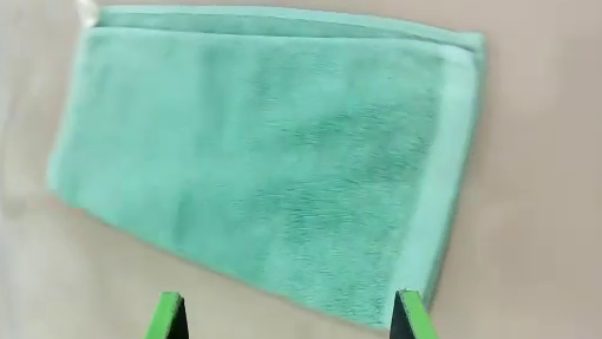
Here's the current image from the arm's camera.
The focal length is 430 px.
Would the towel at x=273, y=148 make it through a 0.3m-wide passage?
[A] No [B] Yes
[B] Yes
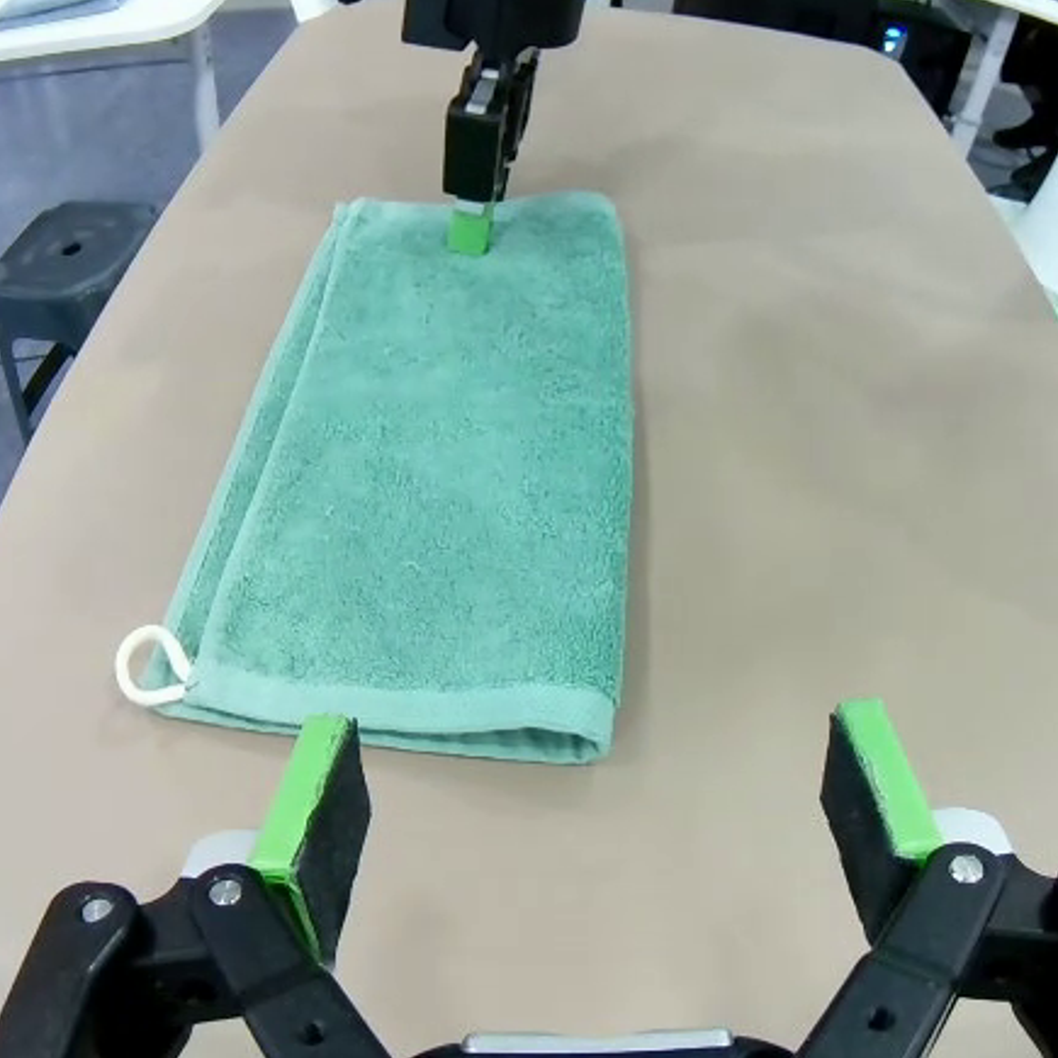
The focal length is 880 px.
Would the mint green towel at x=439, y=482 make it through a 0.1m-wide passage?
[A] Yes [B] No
[B] No
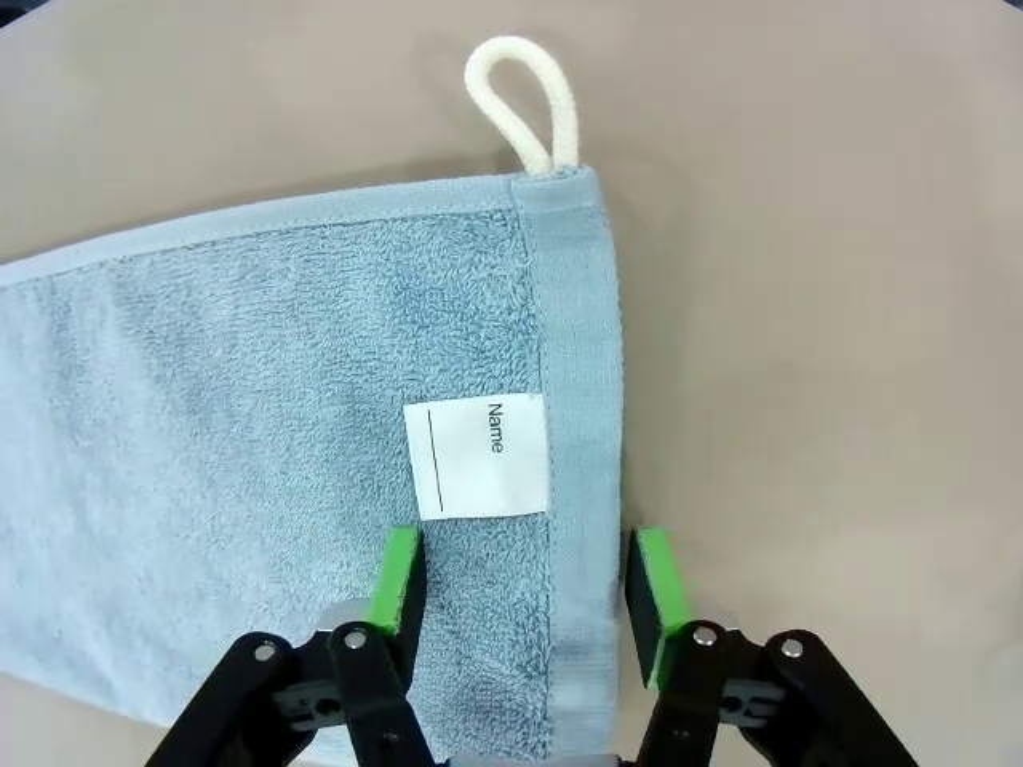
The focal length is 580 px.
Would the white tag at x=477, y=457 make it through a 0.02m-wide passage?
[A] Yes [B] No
[B] No
